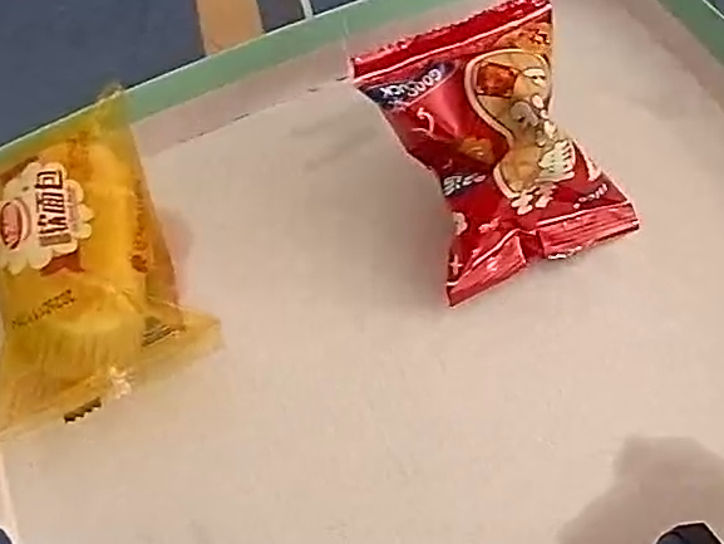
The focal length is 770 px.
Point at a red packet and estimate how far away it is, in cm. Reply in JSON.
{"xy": [461, 92], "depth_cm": 20.5}
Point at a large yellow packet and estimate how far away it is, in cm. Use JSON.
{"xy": [84, 279], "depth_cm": 19.9}
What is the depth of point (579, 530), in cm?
19.2
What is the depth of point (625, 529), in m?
0.190
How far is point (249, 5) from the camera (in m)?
0.314
